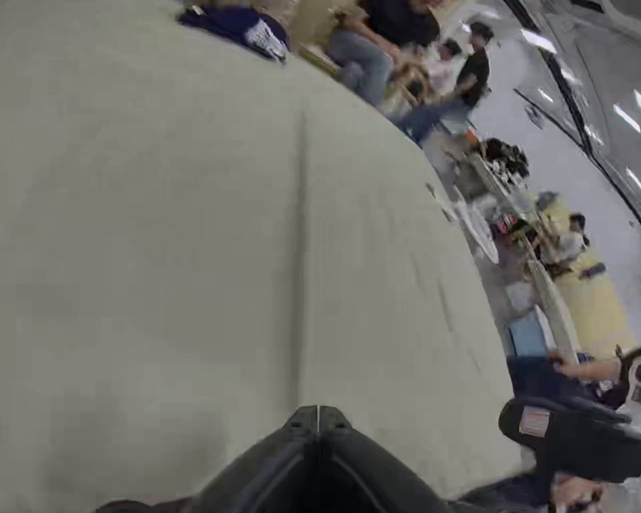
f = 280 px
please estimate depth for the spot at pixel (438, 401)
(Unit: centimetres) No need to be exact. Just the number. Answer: 35
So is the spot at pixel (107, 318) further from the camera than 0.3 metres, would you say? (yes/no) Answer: No.
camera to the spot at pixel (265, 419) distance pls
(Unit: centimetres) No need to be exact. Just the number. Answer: 20
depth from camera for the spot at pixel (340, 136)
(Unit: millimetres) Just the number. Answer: 597
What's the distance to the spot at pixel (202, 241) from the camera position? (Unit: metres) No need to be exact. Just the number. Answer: 0.25
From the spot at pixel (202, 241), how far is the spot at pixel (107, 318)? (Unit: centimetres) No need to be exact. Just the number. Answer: 11
